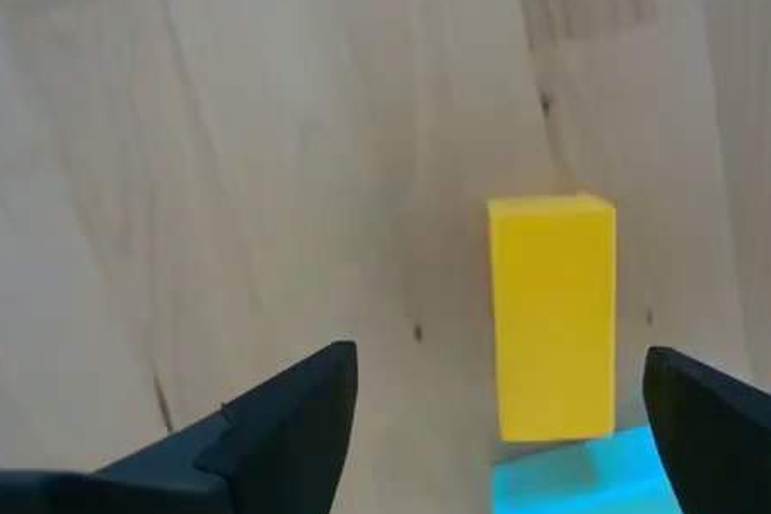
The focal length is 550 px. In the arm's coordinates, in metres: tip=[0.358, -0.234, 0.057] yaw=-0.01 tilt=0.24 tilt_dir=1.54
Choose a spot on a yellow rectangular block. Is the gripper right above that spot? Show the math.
Yellow rectangular block: at (551, 311)
Where the gripper would land: (476, 311)
Gap right in the picture ≈ 0.017 m
Gap up in the picture ≈ 0.006 m
Picture right, in the arm's axes = (cos(yaw), sin(yaw)) = (cos(-0.01), sin(-0.01)) = (1.000, -0.010)
Picture up, in the arm's axes = (-sin(yaw), cos(yaw)) = (0.010, 1.000)
Move = gap right × picture right + gap up × picture up = 0.017 × (1.000, -0.010) + 0.006 × (0.010, 1.000) = (0.017, 0.006) m
Target = tip + move = (0.358, -0.234) + (0.017, 0.006) = (0.375, -0.228) m
Length of the move = √(0.017² + 0.006²) = 0.018 m
Lined up (within 0.02 m)? 0.018 < 0.02, so yes
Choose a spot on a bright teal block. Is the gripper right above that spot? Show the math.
Bright teal block: at (597, 508)
Where the gripper would land: (476, 311)
Gap right in the picture ≈ 0.034 m
Gap up in the picture ≈ -0.053 m
Picture right, in the arm's axes = (cos(yaw), sin(yaw)) = (cos(-0.01), sin(-0.01)) = (1.000, -0.010)
Picture up, in the arm's axes = (-sin(yaw), cos(yaw)) = (0.010, 1.000)
Move = gap right × picture right + gap up × picture up = 0.034 × (1.000, -0.010) + (-0.053) × (0.010, 1.000) = (0.033, -0.053) m
Target = tip + move = (0.358, -0.234) + (0.033, -0.053) = (0.391, -0.287) m
Length of the move = √(0.033² + (-0.053)²) = 0.062 m
Lined up (within 0.02 m)? 0.062 ≥ 0.02, so no
